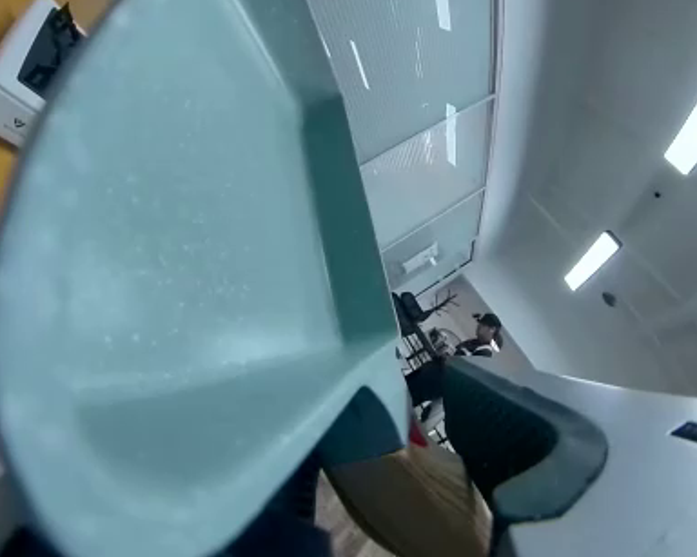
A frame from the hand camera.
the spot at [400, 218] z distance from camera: 2.14 m.
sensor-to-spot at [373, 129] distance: 1.33 m.
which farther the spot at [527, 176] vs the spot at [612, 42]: The spot at [527, 176].
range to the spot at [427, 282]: 3.70 m.
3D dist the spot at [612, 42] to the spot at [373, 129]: 1.93 m.
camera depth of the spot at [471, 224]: 2.79 m.
